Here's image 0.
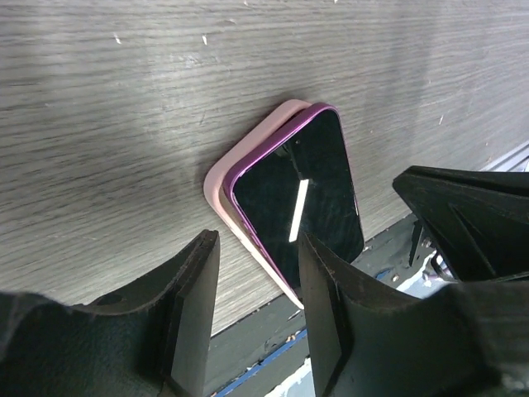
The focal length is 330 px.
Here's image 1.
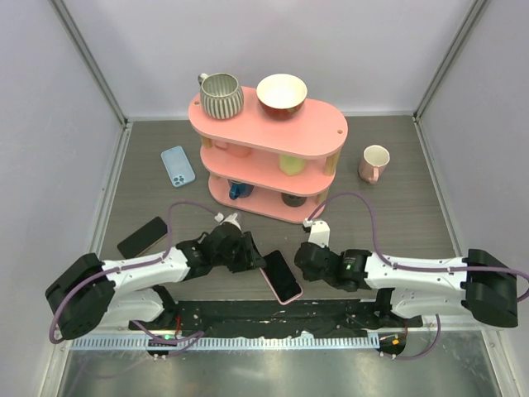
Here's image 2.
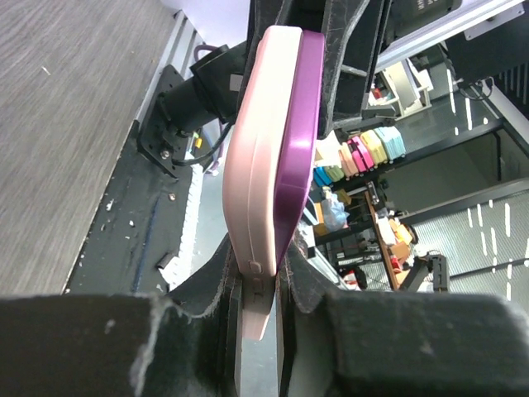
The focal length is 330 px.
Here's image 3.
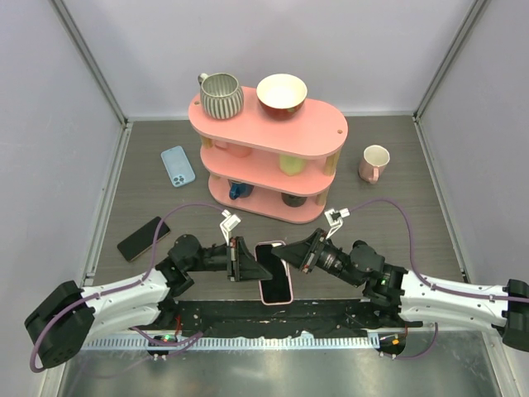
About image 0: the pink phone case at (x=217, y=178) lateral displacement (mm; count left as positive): 19
